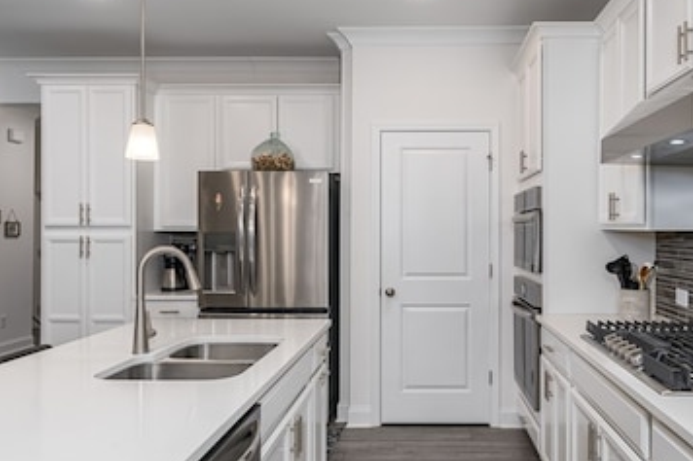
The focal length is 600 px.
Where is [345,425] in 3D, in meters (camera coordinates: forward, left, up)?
(4.06, -0.01, -1.30)

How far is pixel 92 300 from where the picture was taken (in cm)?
442

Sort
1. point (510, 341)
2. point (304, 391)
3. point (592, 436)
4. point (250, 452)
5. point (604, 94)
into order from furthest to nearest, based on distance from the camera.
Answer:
point (510, 341) → point (604, 94) → point (304, 391) → point (592, 436) → point (250, 452)

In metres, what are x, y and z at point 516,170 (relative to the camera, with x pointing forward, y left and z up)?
(3.88, -1.13, 0.40)

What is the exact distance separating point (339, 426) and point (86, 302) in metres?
1.95

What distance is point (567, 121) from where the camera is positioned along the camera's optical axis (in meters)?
3.11

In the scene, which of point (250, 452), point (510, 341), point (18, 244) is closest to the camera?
point (250, 452)

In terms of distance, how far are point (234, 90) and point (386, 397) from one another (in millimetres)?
2456

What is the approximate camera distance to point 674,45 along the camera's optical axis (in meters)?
2.11

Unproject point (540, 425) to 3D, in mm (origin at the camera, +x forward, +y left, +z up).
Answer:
(3040, -1010, -1011)

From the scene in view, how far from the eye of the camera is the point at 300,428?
239 centimetres

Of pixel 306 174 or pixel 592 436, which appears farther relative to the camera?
pixel 306 174

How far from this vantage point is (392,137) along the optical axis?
4.03m

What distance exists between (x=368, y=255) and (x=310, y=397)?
62.2 inches

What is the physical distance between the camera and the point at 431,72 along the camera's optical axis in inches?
158

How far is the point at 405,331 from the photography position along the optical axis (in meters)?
4.03

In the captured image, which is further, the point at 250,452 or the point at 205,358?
the point at 205,358

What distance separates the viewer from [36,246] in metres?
7.02

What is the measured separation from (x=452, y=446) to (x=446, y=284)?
1.02 metres

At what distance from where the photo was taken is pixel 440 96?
3.99m

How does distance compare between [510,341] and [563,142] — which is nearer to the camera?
[563,142]

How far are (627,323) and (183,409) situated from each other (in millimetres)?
1794

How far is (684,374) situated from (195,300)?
345 centimetres
